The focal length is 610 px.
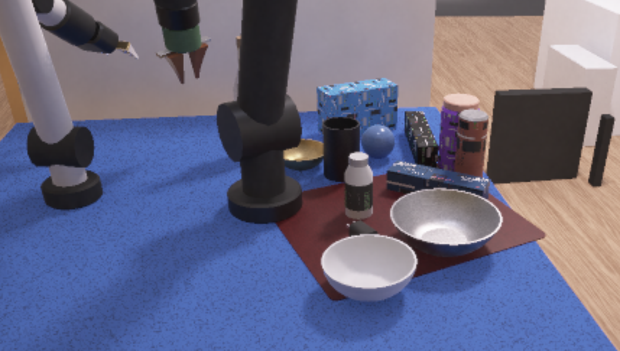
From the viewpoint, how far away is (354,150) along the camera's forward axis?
1.099 m

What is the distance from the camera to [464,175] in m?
1.037

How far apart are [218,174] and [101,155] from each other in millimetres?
249

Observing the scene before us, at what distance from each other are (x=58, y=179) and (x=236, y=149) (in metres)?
0.311

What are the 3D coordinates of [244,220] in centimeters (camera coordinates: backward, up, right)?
(-99.6, -7.2, -9.9)

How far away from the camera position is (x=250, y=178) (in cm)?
98.8

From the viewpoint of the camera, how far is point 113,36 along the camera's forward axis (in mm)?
1200

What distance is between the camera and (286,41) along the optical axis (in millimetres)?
853

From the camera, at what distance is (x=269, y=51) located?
2.795 ft

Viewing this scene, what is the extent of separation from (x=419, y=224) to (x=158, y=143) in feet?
1.996

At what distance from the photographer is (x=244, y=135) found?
3.032 ft

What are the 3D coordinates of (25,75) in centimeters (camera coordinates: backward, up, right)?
(-96.4, 14.1, -39.9)

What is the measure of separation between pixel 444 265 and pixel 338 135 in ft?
1.070

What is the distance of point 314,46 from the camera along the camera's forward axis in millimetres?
1486
